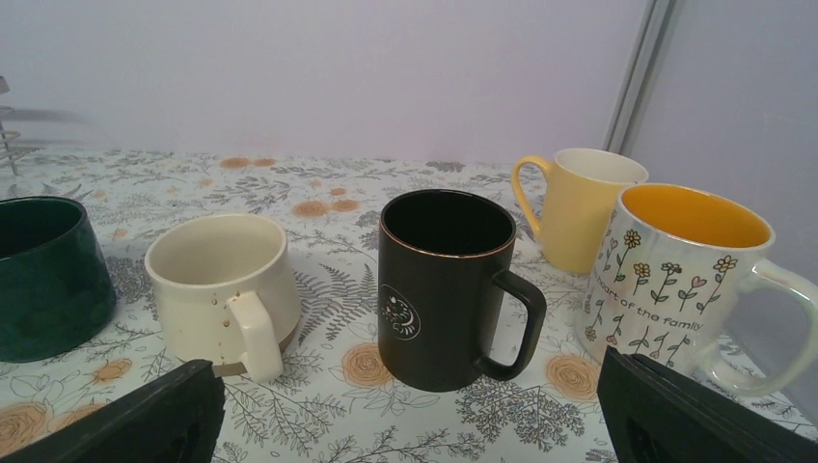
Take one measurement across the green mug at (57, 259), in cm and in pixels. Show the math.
True span ≈ 11.2 cm
Endpoints: (57, 198), (57, 354)
Span in pixels = 354 - 198 = 156 px
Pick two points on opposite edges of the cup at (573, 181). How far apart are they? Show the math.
True span ≈ 10.1 cm
Endpoints: (539, 239), (594, 149)
Span in pixels = √((594 - 539)² + (239 - 149)²) = 105 px
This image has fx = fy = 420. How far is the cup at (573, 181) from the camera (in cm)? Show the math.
Distance = focal length × true span / span in pixels = 420 × 10.1 / 105 = 40.4 cm
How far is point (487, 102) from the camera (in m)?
0.582
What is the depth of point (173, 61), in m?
0.540
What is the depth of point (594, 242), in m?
0.367
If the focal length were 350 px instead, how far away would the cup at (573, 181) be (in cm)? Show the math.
Distance = focal length × true span / span in pixels = 350 × 10.1 / 105 = 33.7 cm
